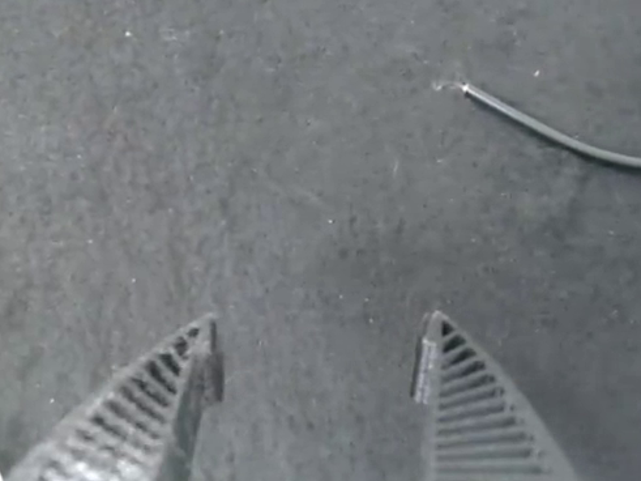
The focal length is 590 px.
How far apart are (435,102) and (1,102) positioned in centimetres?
13.7

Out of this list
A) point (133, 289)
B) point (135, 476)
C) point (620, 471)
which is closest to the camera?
point (135, 476)

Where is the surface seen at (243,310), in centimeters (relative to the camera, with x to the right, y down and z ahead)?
(-2.2, 2.0, 16.7)

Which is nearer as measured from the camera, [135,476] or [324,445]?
[135,476]

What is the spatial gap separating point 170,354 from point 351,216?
2.83 inches

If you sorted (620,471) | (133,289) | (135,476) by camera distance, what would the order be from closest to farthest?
(135,476) → (620,471) → (133,289)

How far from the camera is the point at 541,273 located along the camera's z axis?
6.24 inches

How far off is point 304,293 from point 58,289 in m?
0.076

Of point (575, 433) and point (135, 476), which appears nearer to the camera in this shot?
point (135, 476)

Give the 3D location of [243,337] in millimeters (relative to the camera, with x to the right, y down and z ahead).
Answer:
(-22, 27, 165)

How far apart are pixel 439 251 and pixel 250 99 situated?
0.232 feet

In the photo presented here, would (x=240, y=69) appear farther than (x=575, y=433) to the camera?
Yes

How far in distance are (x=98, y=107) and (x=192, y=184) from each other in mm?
41

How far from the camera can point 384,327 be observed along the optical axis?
161 millimetres

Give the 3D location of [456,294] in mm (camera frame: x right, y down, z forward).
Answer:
(36, 14, 160)

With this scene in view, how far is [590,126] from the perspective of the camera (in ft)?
0.537

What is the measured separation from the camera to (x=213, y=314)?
0.167 m

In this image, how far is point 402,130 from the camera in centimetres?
17.0

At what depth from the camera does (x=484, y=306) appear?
159mm

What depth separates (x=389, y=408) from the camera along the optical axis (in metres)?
0.157

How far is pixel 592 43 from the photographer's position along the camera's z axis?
16.7 cm

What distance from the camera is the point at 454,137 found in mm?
168

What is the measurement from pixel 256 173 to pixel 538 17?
8.8 cm
